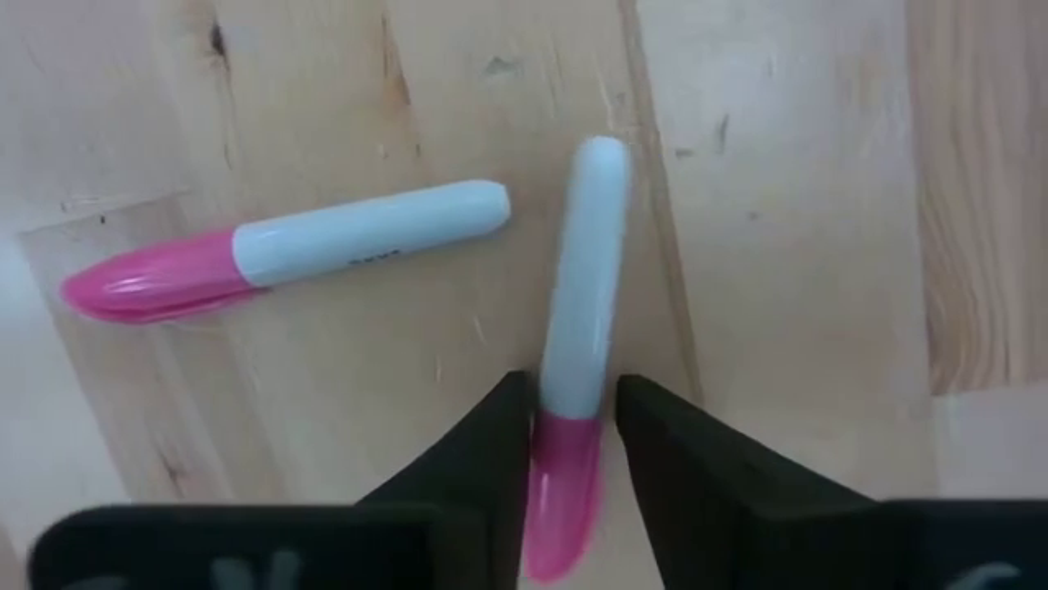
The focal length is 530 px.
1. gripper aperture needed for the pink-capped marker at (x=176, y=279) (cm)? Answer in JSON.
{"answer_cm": 1.0}
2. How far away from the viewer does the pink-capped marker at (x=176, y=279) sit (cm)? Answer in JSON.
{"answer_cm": 8.9}
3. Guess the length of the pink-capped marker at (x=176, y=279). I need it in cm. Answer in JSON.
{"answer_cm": 7.9}
